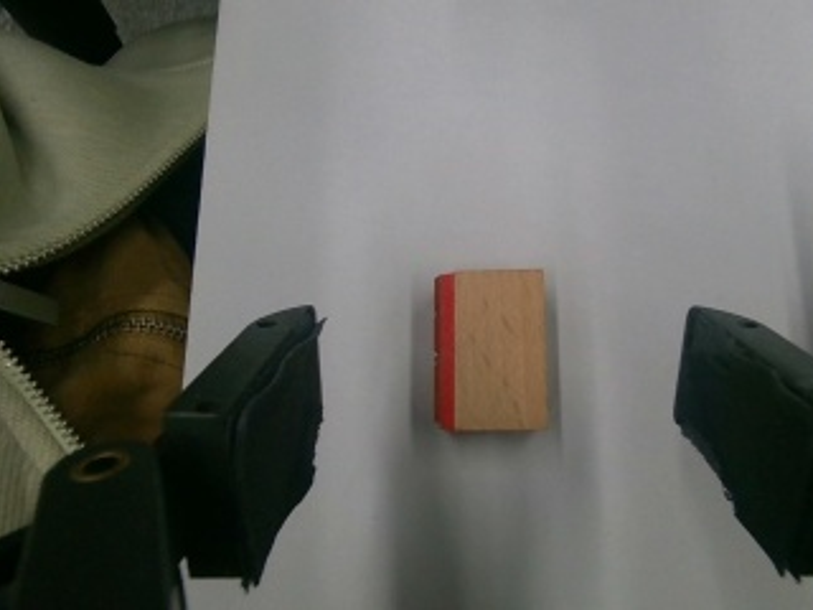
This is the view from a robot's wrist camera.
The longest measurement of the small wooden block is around 3.5 centimetres.
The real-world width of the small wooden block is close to 2.5 centimetres.
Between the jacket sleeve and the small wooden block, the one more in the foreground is the small wooden block.
